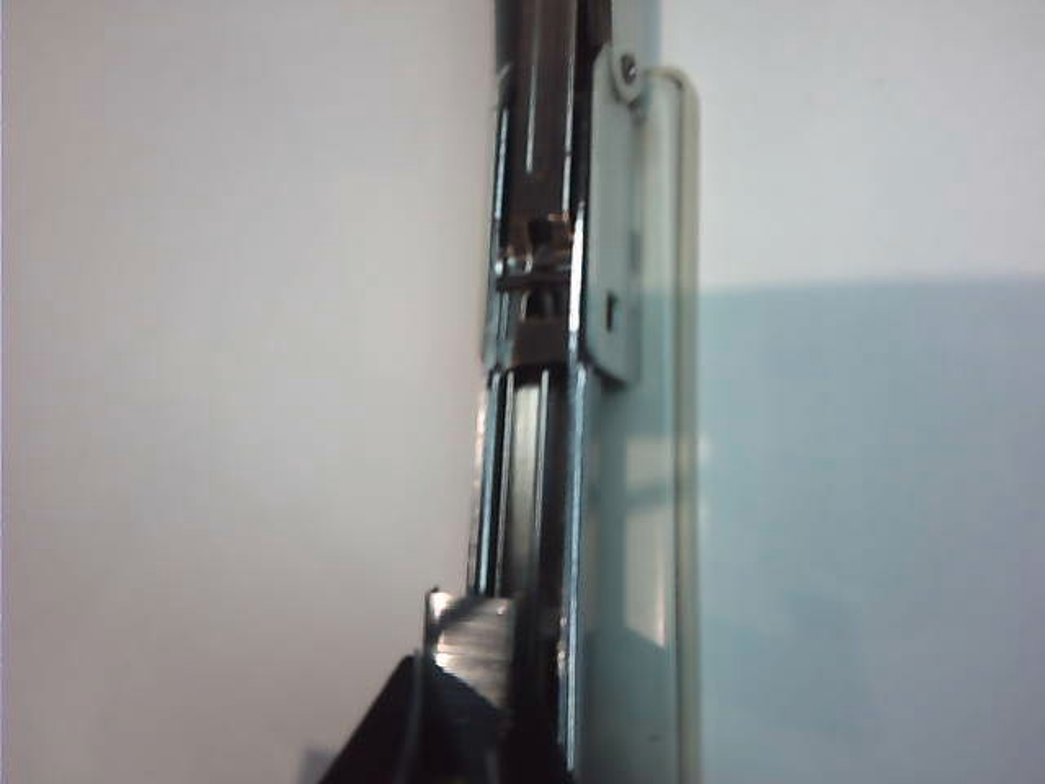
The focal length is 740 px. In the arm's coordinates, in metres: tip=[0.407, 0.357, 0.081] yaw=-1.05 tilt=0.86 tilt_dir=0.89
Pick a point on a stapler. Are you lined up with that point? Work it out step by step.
Stapler: at (629, 490)
Going straight down, the gripper lands at: (462, 678)
Error right in the picture ≈ 0.012 m
Error up in the picture ≈ 0.028 m
Picture right, in the arm's axes = (cos(yaw), sin(yaw)) = (cos(-1.05), sin(-1.05)) = (0.498, -0.867)
Picture up, in the arm's axes = (-sin(yaw), cos(yaw)) = (0.867, 0.498)
Move = error right × picture right + error up × picture up = 0.012 × (0.498, -0.867) + 0.028 × (0.867, 0.498) = (0.030, 0.004) m
New position = tip + move = (0.407, 0.357) + (0.030, 0.004) = (0.437, 0.361) m
Length of the move = √(0.030² + 0.004²) = 0.030 m
Lined up (within 0.02 m)? 0.030 ≥ 0.02, so no
